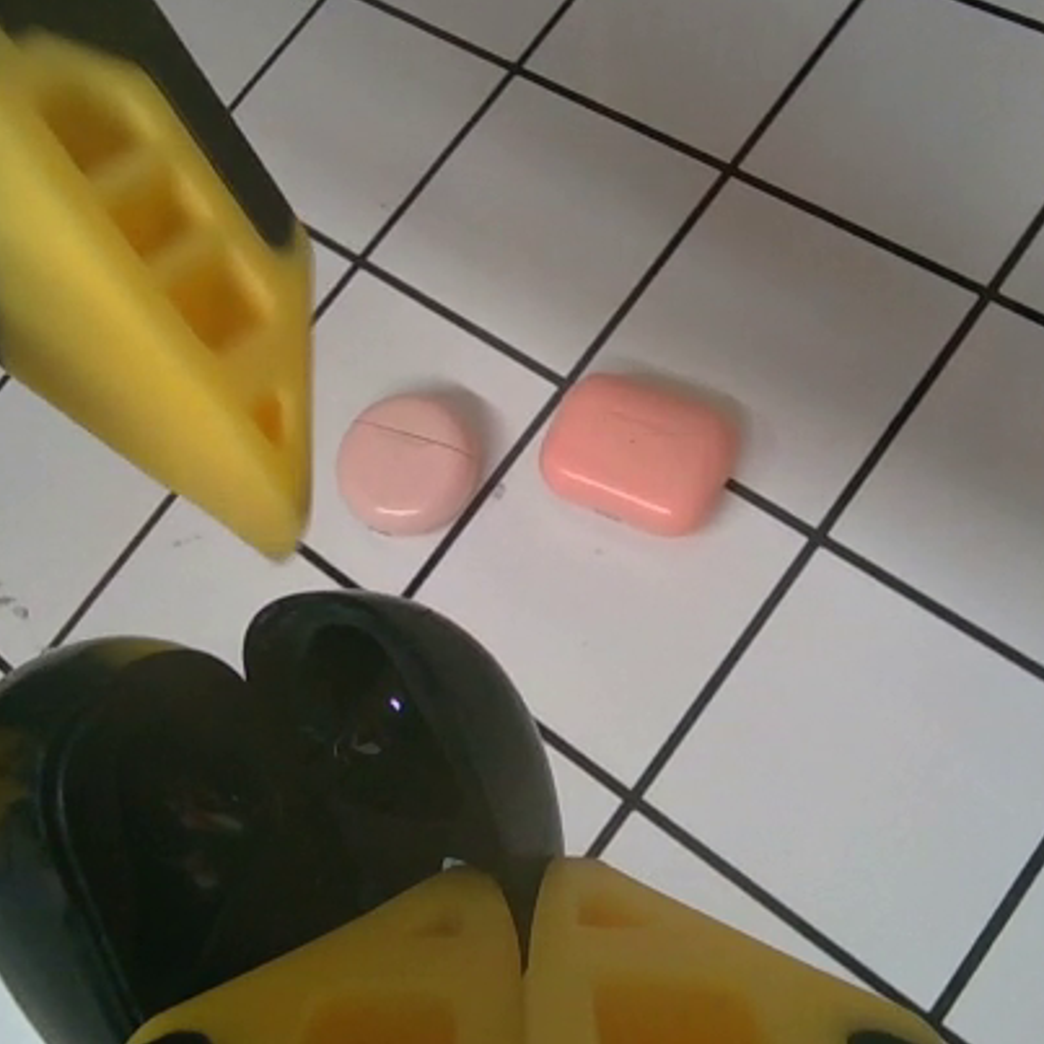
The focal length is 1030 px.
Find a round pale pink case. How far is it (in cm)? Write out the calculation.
Pixel: (408, 465)
Edges: (338, 465), (477, 465)
Size in pixels = 477 − 338 = 139 px
Actual size ≈ 4.8 cm
Distance = focal length × actual size / size in pixels = 1030 × 4.8 / 139 = 35.6 cm
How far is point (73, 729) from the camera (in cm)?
7.8
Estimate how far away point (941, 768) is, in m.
0.294
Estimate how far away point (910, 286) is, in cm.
33.9
